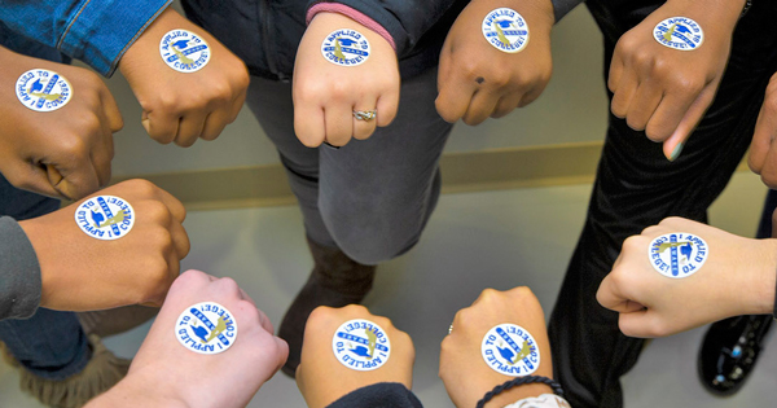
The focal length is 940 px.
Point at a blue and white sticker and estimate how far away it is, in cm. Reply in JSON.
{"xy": [510, 350], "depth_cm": 62.3}
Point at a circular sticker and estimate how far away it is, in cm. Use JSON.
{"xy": [677, 254], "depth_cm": 59.2}
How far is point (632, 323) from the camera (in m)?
0.61
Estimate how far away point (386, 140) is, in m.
0.75
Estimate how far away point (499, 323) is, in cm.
63.6
